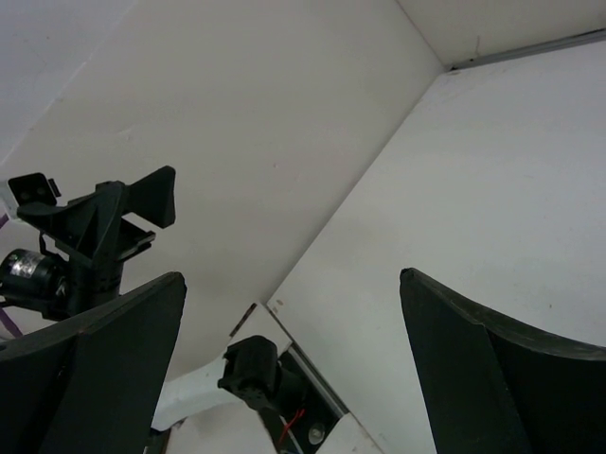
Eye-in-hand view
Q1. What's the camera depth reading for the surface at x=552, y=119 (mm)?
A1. Approximately 563 millimeters.

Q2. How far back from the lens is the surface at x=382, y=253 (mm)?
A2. Approximately 665 millimeters.

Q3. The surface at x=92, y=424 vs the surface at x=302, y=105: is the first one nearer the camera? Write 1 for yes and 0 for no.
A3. 1

